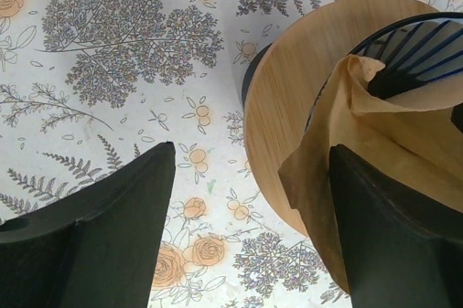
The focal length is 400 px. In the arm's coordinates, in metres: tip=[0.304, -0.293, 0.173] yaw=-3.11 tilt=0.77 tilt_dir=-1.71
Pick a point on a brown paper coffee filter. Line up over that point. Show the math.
Brown paper coffee filter: at (400, 131)
Spot straight below the gripper: (244, 136)
Gap right in the image ~ 0.053 m
Gap up in the image ~ 0.008 m
Image right, in the arm's axes = (cos(yaw), sin(yaw)) = (cos(-3.11), sin(-3.11)) = (-1.000, -0.032)
Image up, in the arm's axes = (-sin(yaw), cos(yaw)) = (0.032, -1.000)
Move = gap right * image right + gap up * image up = 0.053 * (-1.000, -0.032) + 0.008 * (0.032, -1.000) = (-0.053, -0.010) m
Target = tip + move = (0.304, -0.293) + (-0.053, -0.010) = (0.251, -0.303) m
Length of the move = sqrt((-0.053)**2 + (-0.010)**2) = 0.054 m
Lined up to begin with (within 0.02 m)? 0.054 >= 0.02, so no
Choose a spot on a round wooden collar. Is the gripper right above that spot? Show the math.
Round wooden collar: at (300, 59)
Spot straight below the gripper: (244, 136)
Gap right in the image ~ 0.024 m
Gap up in the image ~ 0.033 m
Image right, in the arm's axes = (cos(yaw), sin(yaw)) = (cos(-3.11), sin(-3.11)) = (-1.000, -0.032)
Image up, in the arm's axes = (-sin(yaw), cos(yaw)) = (0.032, -1.000)
Move = gap right * image right + gap up * image up = 0.024 * (-1.000, -0.032) + 0.033 * (0.032, -1.000) = (-0.023, -0.034) m
Target = tip + move = (0.304, -0.293) + (-0.023, -0.034) = (0.281, -0.327) m
Length of the move = sqrt((-0.023)**2 + (-0.034)**2) = 0.041 m
Lined up (within 0.02 m)? 0.041 >= 0.02, so no
